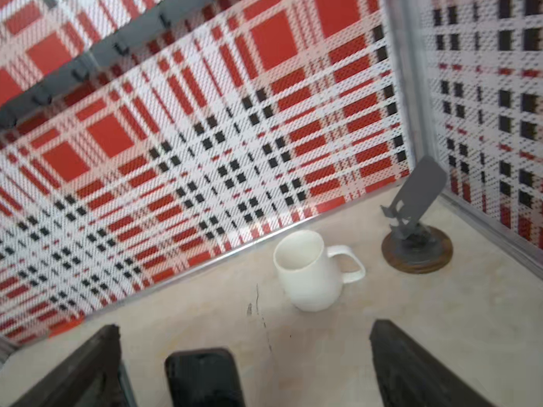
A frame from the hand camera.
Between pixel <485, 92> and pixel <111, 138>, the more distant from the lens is pixel <111, 138>.
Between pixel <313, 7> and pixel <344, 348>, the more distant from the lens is pixel <313, 7>.
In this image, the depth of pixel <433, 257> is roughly 40.1 cm.
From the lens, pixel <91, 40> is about 40.7 cm away.
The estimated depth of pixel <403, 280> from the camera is 40.2 cm.
